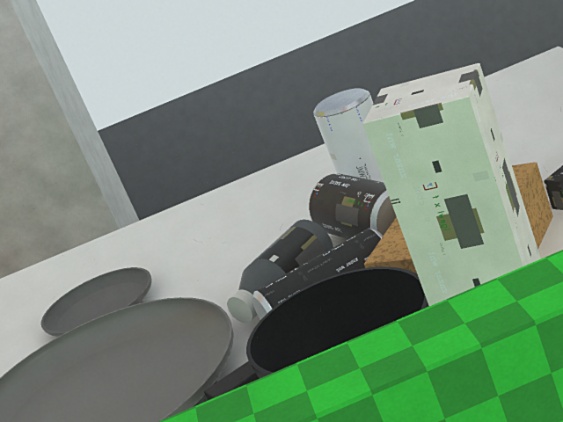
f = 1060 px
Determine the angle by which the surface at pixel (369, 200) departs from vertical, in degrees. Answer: 59
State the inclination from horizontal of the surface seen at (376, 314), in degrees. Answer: 78
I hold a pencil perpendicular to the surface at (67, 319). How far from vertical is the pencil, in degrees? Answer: 0
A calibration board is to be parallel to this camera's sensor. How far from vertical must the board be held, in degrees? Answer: 21
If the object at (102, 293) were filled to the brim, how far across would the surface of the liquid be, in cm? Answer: 13
